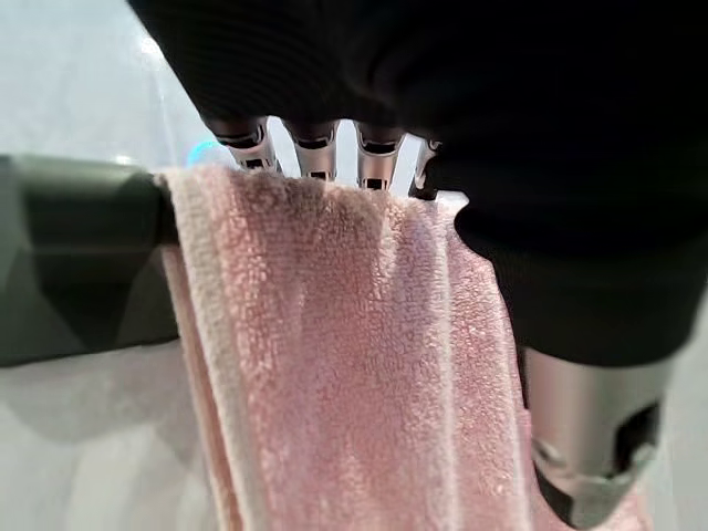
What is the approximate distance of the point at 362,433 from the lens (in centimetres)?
13.5

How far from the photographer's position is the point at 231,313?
108mm

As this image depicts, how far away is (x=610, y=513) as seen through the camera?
92 mm

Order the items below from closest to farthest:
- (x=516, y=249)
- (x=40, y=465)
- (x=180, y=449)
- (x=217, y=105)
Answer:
(x=516, y=249)
(x=217, y=105)
(x=40, y=465)
(x=180, y=449)

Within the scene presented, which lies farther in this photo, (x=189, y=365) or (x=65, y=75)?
(x=65, y=75)

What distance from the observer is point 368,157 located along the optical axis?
12.2cm

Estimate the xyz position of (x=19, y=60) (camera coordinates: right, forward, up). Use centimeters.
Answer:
(-14.5, 14.4, 9.6)

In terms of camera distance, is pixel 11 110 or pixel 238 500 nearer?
pixel 238 500

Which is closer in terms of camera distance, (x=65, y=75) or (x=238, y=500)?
(x=238, y=500)

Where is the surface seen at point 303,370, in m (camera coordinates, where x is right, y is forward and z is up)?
(-0.020, 0.122, -0.030)

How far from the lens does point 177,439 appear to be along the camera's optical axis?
14.9 cm

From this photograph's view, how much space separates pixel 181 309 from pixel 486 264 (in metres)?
0.111

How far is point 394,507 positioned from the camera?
0.480ft

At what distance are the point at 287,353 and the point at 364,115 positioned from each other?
77 mm

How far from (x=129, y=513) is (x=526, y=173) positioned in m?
0.177

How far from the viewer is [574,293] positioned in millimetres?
58

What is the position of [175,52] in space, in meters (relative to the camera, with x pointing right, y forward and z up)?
(-0.042, 0.079, 0.053)

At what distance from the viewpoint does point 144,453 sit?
0.141 metres

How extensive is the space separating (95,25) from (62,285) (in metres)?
0.126

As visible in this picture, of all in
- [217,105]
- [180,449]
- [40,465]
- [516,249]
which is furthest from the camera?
[180,449]

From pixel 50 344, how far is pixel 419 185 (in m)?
0.148

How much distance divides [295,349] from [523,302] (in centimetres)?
7.7

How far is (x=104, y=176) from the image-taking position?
0.289 feet
